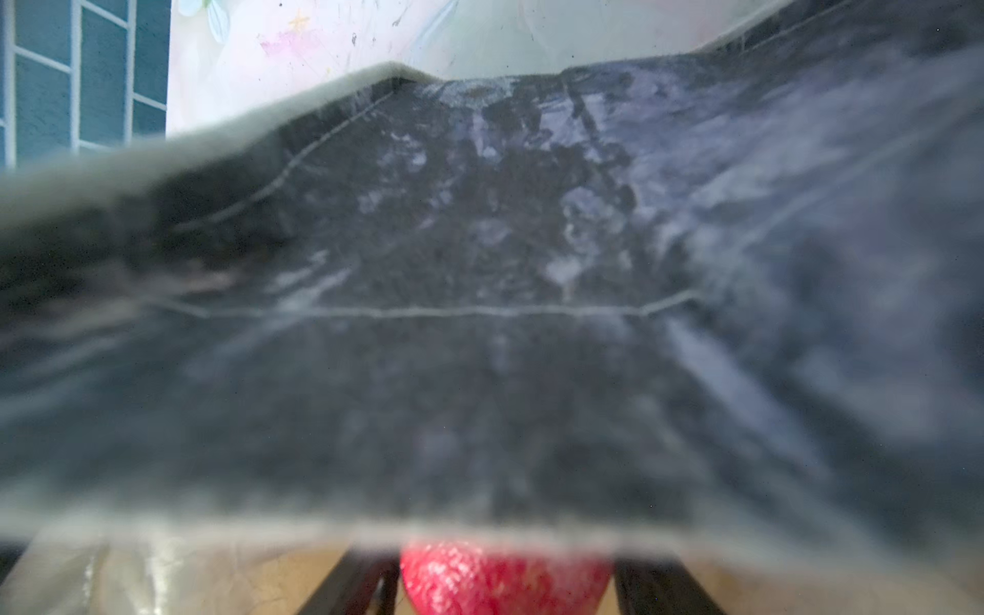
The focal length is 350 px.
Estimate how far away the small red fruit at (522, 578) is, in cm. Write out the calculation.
Actual span: about 4.7 cm
Edges: (403, 578), (609, 578)
Span in pixels = 609 - 403 = 206 px
Depth = focal length * actual span / span in pixels = 350 * 4.7 / 206 = 8.0 cm
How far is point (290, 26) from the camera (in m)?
0.310
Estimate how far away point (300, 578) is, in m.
0.159
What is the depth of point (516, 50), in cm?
24.2
